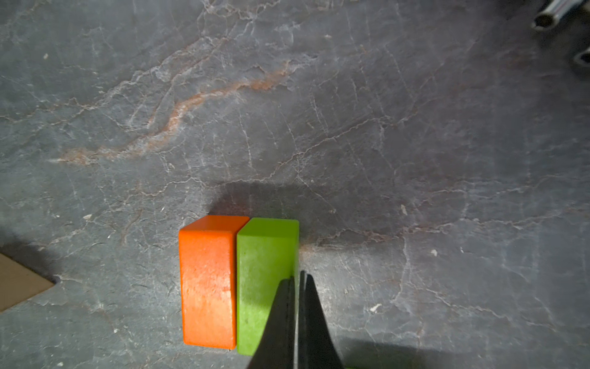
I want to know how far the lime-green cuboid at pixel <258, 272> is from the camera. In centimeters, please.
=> Approximately 10.8 centimetres.
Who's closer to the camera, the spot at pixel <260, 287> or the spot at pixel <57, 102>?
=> The spot at pixel <260, 287>.
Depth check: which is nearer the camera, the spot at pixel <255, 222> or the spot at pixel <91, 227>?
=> The spot at pixel <255, 222>.
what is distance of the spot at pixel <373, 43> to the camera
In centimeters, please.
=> Approximately 12.2 centimetres.
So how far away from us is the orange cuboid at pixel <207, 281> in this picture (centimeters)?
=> Approximately 11.0 centimetres.
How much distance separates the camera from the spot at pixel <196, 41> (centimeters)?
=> Approximately 13.2 centimetres.
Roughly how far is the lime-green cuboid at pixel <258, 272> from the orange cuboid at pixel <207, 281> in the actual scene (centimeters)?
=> Approximately 2.8 centimetres.
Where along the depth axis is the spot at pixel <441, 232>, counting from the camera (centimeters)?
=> Approximately 12.5 centimetres.
